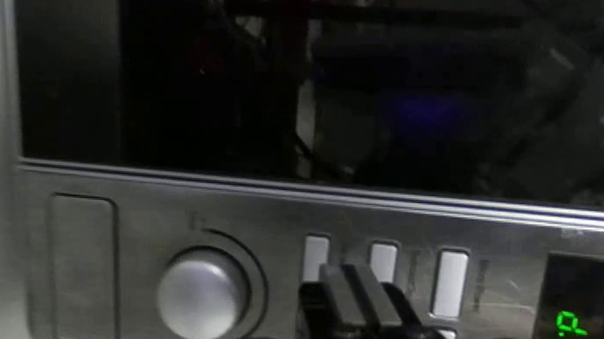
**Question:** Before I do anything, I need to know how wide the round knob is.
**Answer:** around 0.033 m

